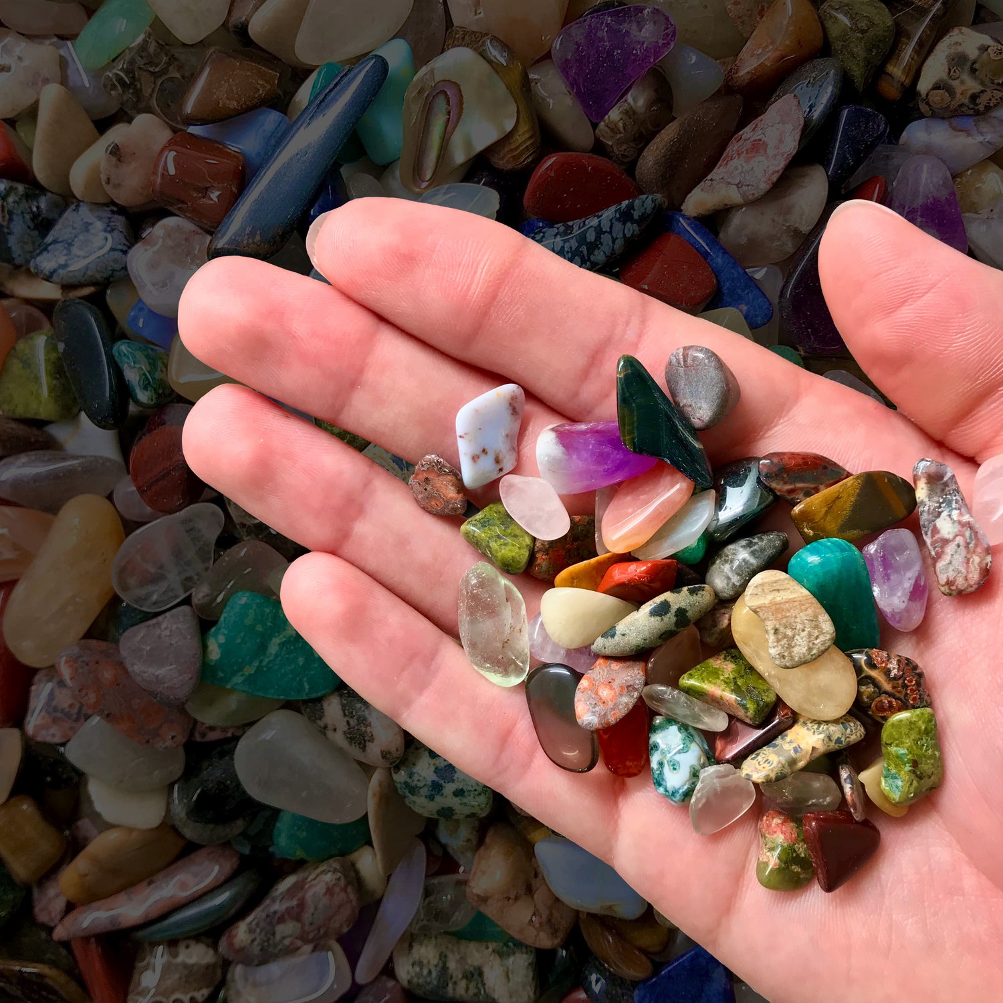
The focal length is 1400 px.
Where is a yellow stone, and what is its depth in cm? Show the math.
Location: (802, 681)
Opposite edges: (731, 624), (850, 707)
Size in the image = sqrt((850 - 731)**2 + (707 - 624)**2) = 145 px
Physical size ~ 2.0 cm
Depth = focal length * physical size / size in the image = 1400 * 2.0 / 145 = 19.3 cm
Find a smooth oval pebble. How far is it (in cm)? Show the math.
Location: (300, 769)
Opposite edges: (241, 736), (365, 808)
Size in the image = sqrt((365 - 241)**2 + (808 - 736)**2) = 143 px
Physical size ~ 2.5 cm
Depth = focal length * physical size / size in the image = 1400 * 2.5 / 143 = 24.5 cm
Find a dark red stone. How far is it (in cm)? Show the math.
Location: (120, 695)
Opposite edges: (63, 650), (180, 744)
Size in the image = sqrt((180 - 63)**2 + (744 - 650)**2) = 150 px
Physical size ~ 2.6 cm
Depth = focal length * physical size / size in the image = 1400 * 2.6 / 150 = 24.3 cm
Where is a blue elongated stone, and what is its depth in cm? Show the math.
Location: (297, 166)
Opposite edges: (216, 257), (379, 56)
Size in the image = sqrt((379 - 216)**2 + (257 - 56)**2) = 259 px
Physical size ~ 4.3 cm
Depth = focal length * physical size / size in the image = 1400 * 4.3 / 259 = 23.2 cm
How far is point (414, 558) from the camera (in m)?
0.216
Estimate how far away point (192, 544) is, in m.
0.243
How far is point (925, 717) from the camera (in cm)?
19.2
